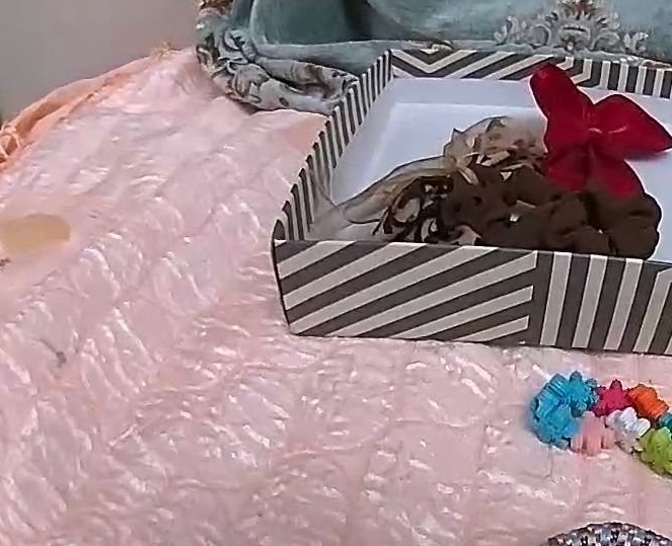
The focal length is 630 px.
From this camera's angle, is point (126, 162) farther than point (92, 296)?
Yes

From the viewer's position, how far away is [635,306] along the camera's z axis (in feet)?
0.549

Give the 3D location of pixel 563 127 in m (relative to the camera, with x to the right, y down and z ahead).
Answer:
(0.098, -0.070, 0.269)

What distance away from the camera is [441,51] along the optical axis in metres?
0.354

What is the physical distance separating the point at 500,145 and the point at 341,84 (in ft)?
0.562

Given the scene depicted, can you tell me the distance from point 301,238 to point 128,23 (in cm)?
48.9

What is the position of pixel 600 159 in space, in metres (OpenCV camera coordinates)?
(0.113, -0.055, 0.259)

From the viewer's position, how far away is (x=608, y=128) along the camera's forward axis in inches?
11.35

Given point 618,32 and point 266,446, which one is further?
point 618,32

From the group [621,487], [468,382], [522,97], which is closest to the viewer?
[621,487]

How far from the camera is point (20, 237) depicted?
327 millimetres

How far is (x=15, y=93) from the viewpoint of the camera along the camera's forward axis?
25.97 inches

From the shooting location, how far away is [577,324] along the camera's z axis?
17.7 centimetres

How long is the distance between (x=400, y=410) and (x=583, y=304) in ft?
0.202

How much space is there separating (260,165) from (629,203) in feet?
0.566

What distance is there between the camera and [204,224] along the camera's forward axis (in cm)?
25.9

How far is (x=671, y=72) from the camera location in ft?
1.065

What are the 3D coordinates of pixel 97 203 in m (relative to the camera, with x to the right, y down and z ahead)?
(-0.136, -0.046, 0.340)

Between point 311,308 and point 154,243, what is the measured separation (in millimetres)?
82

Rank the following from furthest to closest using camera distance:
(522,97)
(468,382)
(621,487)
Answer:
(522,97) > (468,382) > (621,487)

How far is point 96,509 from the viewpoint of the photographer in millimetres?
151

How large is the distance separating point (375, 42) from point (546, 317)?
327 mm
